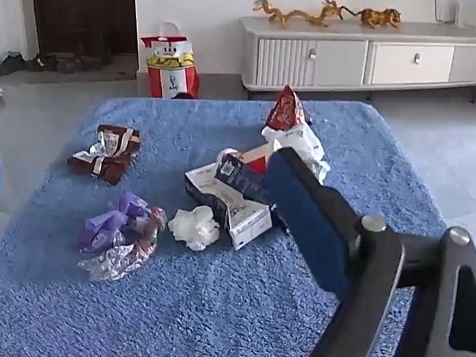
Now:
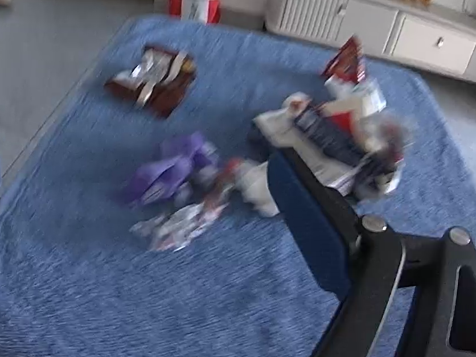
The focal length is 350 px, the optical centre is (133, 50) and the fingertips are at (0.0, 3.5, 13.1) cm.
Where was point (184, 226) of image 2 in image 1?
[120, 262]
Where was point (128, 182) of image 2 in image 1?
[79, 233]
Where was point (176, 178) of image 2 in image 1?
[115, 227]
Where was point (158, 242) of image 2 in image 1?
[99, 275]
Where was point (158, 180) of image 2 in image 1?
[101, 229]
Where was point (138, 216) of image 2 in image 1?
[86, 257]
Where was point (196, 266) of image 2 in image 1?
[133, 292]
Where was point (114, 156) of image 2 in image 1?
[73, 217]
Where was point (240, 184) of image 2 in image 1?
[169, 227]
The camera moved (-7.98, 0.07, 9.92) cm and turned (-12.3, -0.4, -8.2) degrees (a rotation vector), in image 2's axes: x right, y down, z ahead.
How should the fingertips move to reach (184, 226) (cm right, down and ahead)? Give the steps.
In image 1: (120, 262)
Lens distortion: too large to triangulate
Estimated depth ~ 25.7 cm
Right of the camera ~ 4.2 cm
Down from the camera ~ 14.3 cm
From the fingertips = (right, down, depth) - fingertips = (4.2, 14.3, 25.7) - (0.0, 3.5, 13.1) = (4.2, 10.8, 12.6) cm
If I closed now, would that point be between the fingertips? no
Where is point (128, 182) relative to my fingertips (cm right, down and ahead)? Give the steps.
In image 1: (79, 233)
Lens distortion: too large to triangulate
Estimated depth ~ 30.6 cm
Right of the camera ~ -0.5 cm
Down from the camera ~ 12.1 cm
From the fingertips = (right, down, depth) - fingertips = (-0.5, 12.1, 30.6) - (0.0, 3.5, 13.1) = (-0.5, 8.6, 17.5) cm
If I closed now, would that point be between the fingertips? no
